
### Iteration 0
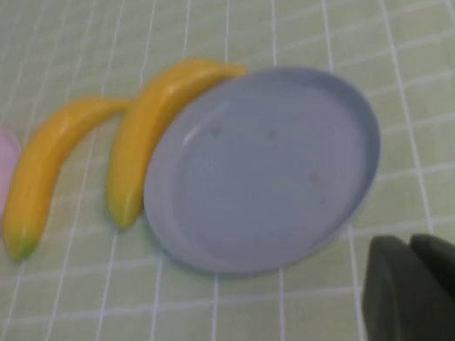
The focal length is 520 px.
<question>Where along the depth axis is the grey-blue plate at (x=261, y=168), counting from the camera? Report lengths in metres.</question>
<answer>Close to 0.410 m.</answer>
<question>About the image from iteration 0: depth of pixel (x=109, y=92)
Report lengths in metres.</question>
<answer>Estimated at 0.555 m.</answer>

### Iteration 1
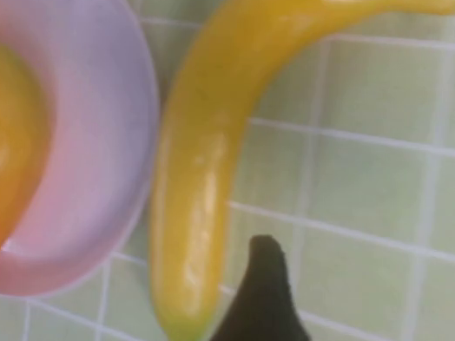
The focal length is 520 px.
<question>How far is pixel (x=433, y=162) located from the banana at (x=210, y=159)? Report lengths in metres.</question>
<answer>approx 0.091 m</answer>
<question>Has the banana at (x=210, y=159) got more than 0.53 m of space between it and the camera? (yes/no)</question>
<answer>no</answer>
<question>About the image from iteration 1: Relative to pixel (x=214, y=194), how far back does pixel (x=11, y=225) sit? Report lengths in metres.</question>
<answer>Depth difference is 0.042 m.</answer>
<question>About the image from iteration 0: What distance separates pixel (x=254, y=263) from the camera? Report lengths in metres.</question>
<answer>0.358 m from the camera.</answer>
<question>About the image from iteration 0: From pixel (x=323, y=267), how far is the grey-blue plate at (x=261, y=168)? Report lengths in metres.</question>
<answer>Somewhere around 0.100 m.</answer>
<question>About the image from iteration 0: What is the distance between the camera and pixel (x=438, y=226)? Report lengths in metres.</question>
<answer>0.332 m from the camera.</answer>
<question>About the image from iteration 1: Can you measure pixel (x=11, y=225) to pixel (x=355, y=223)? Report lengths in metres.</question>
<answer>~0.174 m</answer>
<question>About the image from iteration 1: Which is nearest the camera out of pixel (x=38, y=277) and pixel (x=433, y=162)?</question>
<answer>pixel (x=433, y=162)</answer>
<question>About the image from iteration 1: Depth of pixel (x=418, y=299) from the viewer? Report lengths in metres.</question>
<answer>The camera is 0.221 m from pixel (x=418, y=299).</answer>
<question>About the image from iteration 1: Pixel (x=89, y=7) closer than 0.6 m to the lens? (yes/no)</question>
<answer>yes</answer>
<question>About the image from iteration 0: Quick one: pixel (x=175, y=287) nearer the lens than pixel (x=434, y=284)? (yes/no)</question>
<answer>no</answer>
